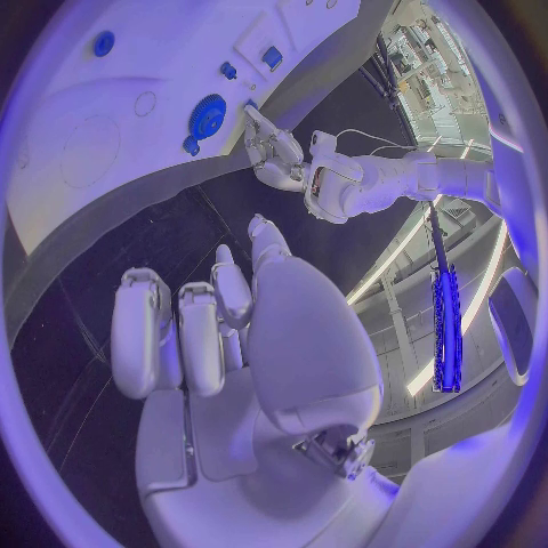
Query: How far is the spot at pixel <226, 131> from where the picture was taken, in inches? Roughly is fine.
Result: 10 inches
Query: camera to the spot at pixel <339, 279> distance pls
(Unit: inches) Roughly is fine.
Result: 46 inches
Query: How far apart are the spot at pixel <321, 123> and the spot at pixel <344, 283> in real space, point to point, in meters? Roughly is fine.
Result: 0.97 meters
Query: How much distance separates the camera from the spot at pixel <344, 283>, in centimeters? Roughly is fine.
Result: 119 centimeters
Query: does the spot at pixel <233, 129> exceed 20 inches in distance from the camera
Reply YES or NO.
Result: NO
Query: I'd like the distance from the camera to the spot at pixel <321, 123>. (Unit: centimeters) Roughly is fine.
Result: 53 centimeters
